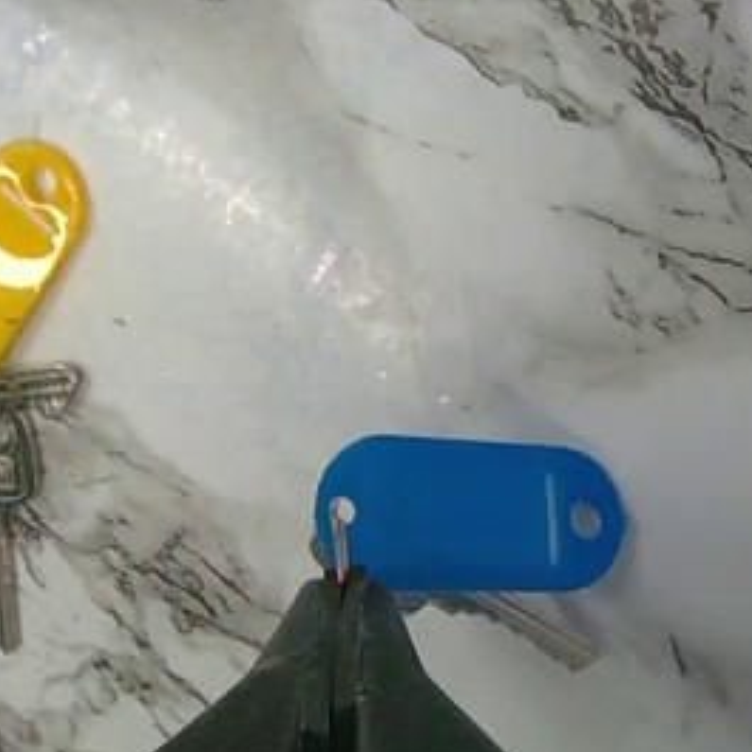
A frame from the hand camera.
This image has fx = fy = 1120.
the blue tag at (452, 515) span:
1.9 inches
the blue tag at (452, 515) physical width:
0.9 inches
